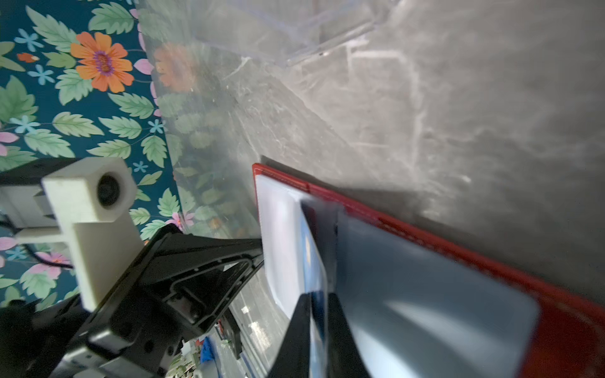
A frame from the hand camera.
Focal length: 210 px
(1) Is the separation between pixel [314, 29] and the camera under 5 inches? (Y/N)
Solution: Y
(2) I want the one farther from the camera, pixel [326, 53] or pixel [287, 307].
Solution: pixel [287, 307]
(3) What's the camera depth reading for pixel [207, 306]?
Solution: approx. 6.5 inches
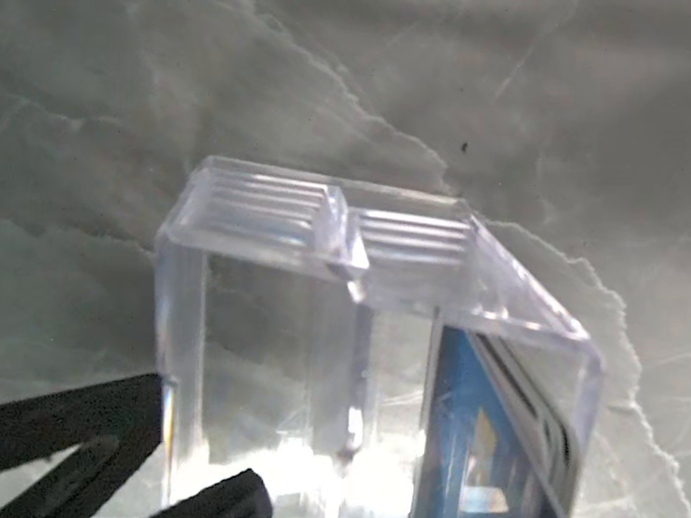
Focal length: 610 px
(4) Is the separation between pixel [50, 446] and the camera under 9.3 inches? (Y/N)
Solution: Y
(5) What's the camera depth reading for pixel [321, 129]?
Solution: approx. 5.5 inches
